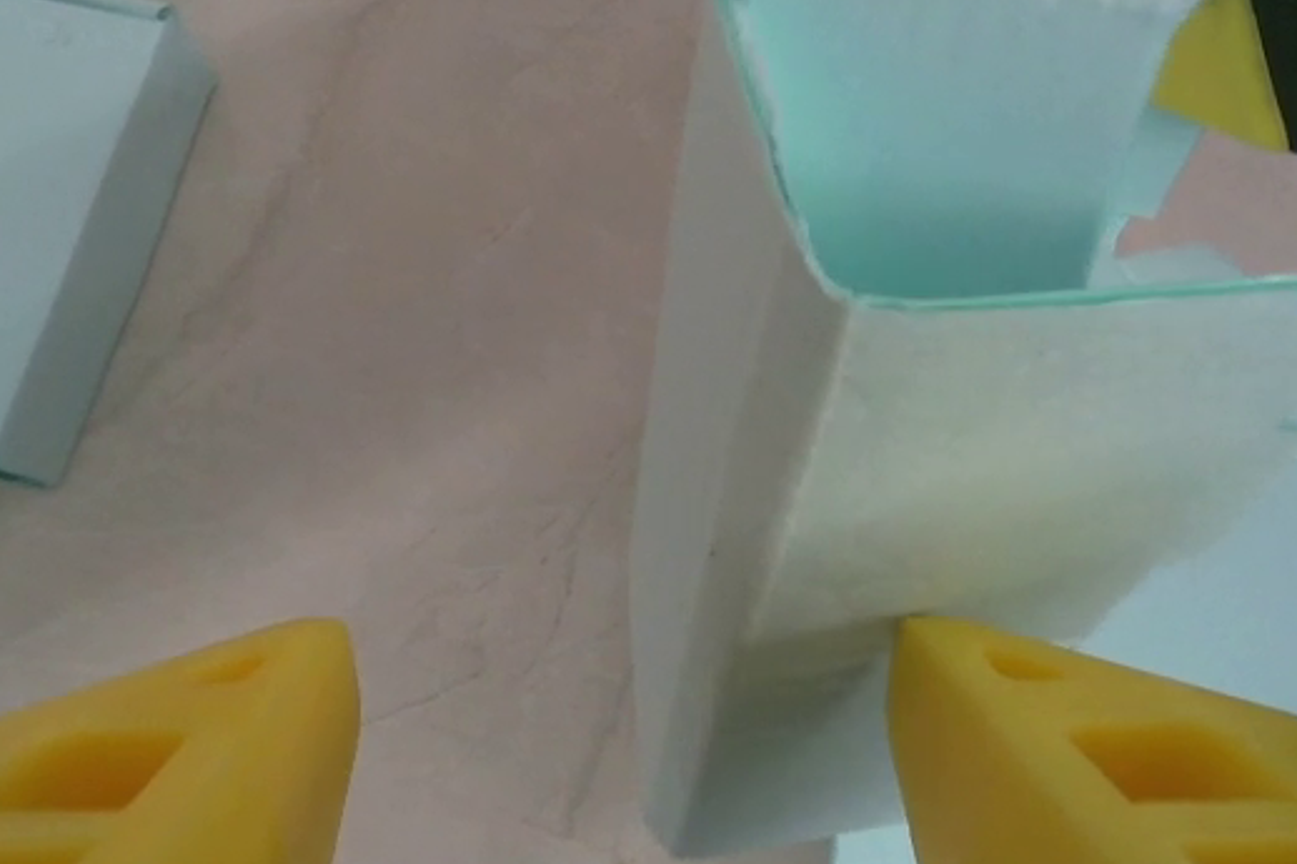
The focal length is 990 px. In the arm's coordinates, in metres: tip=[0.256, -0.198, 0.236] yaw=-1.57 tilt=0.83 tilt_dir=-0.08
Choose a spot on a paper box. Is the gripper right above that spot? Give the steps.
Paper box: pixel (13, 113)
Where the gripper would land: (556, 682)
Gap right in the picture: about -0.168 m
Gap up in the picture: about 0.162 m
Picture right, in the arm's axes = (cos(yaw), sin(yaw)) = (cos(-1.57), sin(-1.57)) = (0.001, -1.000)
Picture up, in the arm's axes = (-sin(yaw), cos(yaw)) = (1.000, 0.001)
Move = gap right * picture right + gap up * picture up = -0.168 * (0.001, -1.000) + 0.162 * (1.000, 0.001) = (0.162, 0.168) m
Goal = tip + move = (0.256, -0.198) + (0.162, 0.168) = (0.418, -0.030) m
Length of the move = sqrt(0.162^2 + 0.168^2) = 0.233 m
Lined up (within 0.02 m)? 0.233 >= 0.02, so no
